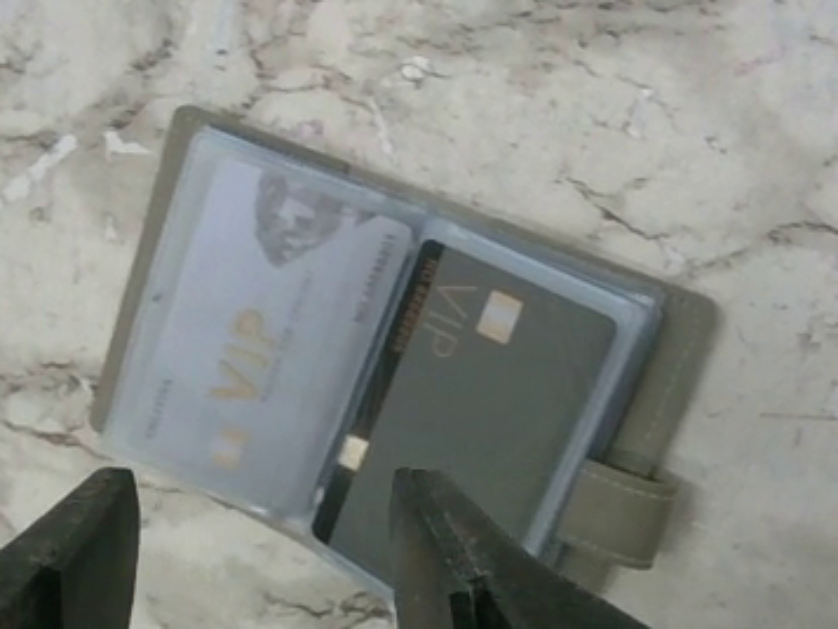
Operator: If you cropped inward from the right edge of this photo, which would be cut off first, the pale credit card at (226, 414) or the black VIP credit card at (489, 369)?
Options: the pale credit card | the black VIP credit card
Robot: the black VIP credit card
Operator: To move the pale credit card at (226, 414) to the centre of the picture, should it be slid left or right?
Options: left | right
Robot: right
